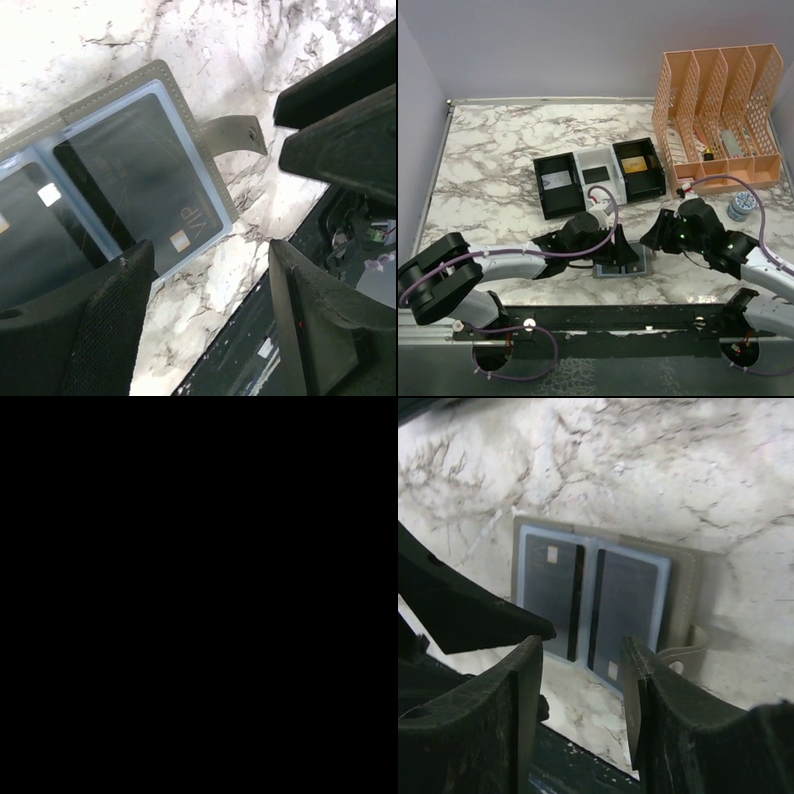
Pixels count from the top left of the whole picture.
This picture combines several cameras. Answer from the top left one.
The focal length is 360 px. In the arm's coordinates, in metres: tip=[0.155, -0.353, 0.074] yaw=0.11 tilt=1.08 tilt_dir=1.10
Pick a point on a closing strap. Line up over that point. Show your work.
Closing strap: at (234, 132)
Going straight down, the gripper lands at: (146, 235)
Gap right in the picture ~ 0.045 m
Gap up in the picture ~ 0.055 m
Picture right, in the arm's axes = (cos(yaw), sin(yaw)) = (cos(0.11), sin(0.11)) = (0.994, 0.110)
Picture up, in the arm's axes = (-sin(yaw), cos(yaw)) = (-0.110, 0.994)
Move = gap right * picture right + gap up * picture up = 0.045 * (0.994, 0.110) + 0.055 * (-0.110, 0.994) = (0.039, 0.060) m
Target = tip + move = (0.155, -0.353) + (0.039, 0.060) = (0.194, -0.293) m
Distance to move = sqrt(0.039**2 + 0.060**2) = 0.072 m
Already lined up (within 0.02 m)? 0.072 >= 0.02, so no
